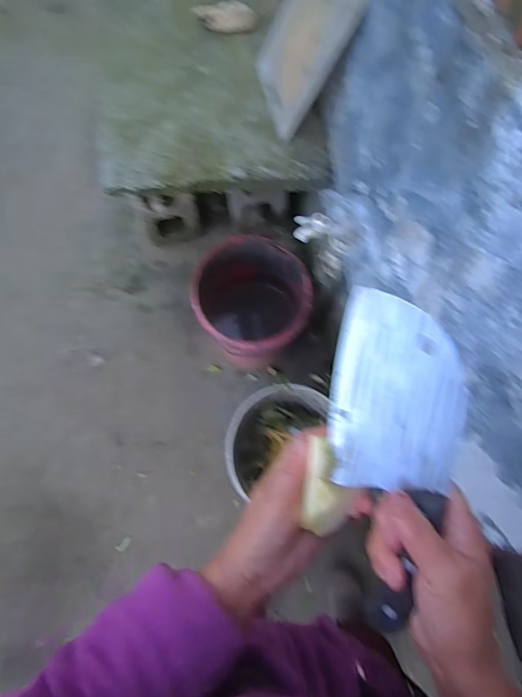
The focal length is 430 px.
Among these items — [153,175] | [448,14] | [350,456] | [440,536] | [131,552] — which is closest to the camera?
[440,536]

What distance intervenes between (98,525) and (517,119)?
1.375 m

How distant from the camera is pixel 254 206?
56.75 inches

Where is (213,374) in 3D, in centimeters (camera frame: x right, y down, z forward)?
(-15.9, 7.3, 141.6)

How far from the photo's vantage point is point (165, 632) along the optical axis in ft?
1.154

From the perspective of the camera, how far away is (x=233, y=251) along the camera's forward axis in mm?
1206

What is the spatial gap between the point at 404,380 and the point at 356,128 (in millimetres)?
800

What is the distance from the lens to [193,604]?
0.363 m

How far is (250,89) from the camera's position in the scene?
3.871 feet

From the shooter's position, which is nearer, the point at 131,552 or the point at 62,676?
the point at 62,676

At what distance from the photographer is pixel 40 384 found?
1364 mm

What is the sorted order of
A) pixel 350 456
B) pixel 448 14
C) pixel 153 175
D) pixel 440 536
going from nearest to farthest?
pixel 440 536 → pixel 350 456 → pixel 448 14 → pixel 153 175

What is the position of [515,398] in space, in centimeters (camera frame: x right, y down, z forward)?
(33.0, 6.0, 57.2)

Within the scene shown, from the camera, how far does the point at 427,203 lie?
0.690m

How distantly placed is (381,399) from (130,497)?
3.860ft

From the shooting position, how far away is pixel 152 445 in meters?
1.377

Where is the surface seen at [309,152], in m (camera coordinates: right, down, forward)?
(0.137, -0.562, 1.153)

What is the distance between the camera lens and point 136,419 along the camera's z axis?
1381 mm

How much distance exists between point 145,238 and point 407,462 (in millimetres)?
1339

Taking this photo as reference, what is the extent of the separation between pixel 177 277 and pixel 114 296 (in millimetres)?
233

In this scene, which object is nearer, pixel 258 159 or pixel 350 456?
pixel 350 456

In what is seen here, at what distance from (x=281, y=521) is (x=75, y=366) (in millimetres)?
1183

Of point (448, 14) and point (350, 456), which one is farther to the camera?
point (448, 14)
